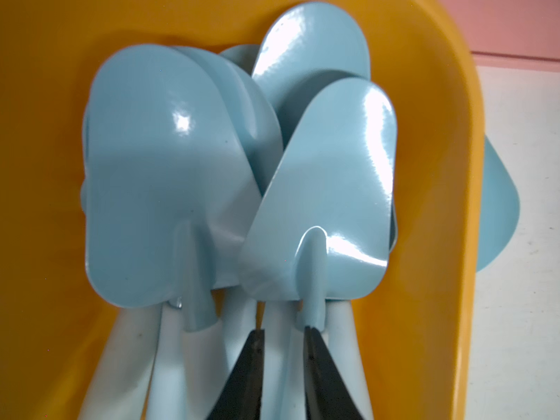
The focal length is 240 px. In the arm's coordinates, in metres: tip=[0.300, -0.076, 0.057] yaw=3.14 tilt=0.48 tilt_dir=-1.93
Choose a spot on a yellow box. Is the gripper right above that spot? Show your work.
Yellow box: at (33, 321)
Where the gripper would land: (280, 322)
Error right in the picture ≈ -0.093 m
Error up in the picture ≈ 0.011 m
Picture right, in the arm's axes = (cos(yaw), sin(yaw)) = (cos(3.14), sin(3.14)) = (-1.000, 0.002)
Picture up, in the arm's axes = (-sin(yaw), cos(yaw)) = (-0.002, -1.000)
Move = error right × picture right + error up × picture up = -0.093 × (-1.000, 0.002) + 0.011 × (-0.002, -1.000) = (0.093, -0.011) m
New position = tip + move = (0.300, -0.076) + (0.093, -0.011) = (0.393, -0.087) m
Distance to move = √(0.093² + (-0.011)²) = 0.094 m
Lined up (within 0.02 m)? 0.094 ≥ 0.02, so no
